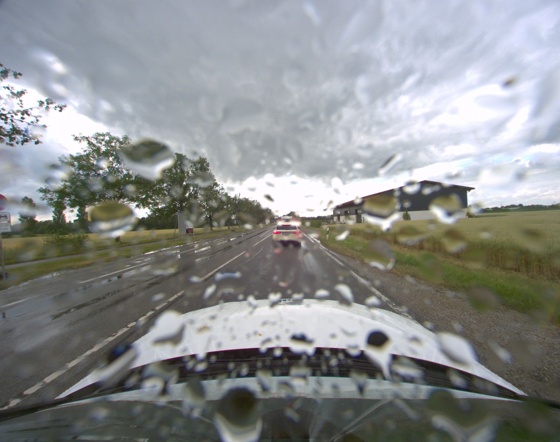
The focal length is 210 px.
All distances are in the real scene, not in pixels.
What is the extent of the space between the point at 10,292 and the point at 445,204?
67.9 meters

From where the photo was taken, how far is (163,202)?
3246cm

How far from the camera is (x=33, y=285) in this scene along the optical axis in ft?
21.2

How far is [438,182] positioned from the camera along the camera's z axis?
52.8 metres

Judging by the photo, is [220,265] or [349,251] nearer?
[220,265]

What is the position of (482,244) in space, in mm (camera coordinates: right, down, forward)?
(7338, 917, 7739)

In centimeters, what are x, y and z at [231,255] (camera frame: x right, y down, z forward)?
(-245, 162, 969)

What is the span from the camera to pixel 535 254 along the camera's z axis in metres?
5.97

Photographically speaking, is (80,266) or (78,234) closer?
(80,266)

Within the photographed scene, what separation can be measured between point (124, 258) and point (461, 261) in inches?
653

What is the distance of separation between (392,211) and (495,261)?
50690mm

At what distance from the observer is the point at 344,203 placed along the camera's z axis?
244ft

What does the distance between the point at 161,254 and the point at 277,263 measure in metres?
8.21

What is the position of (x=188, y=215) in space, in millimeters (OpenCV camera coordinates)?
(-10742, -425, 23697)

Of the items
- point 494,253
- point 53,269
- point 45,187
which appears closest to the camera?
point 494,253

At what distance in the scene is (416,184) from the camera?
53.3 metres

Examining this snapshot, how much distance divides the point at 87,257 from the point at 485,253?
19.4 m

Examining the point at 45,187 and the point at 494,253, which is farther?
the point at 45,187

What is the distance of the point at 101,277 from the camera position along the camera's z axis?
21.9 feet

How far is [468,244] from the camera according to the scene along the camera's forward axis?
8394mm

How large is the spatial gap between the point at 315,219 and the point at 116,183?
47046 mm

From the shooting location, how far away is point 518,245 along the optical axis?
639 cm

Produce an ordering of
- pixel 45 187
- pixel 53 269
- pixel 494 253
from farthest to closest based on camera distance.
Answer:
pixel 45 187, pixel 53 269, pixel 494 253
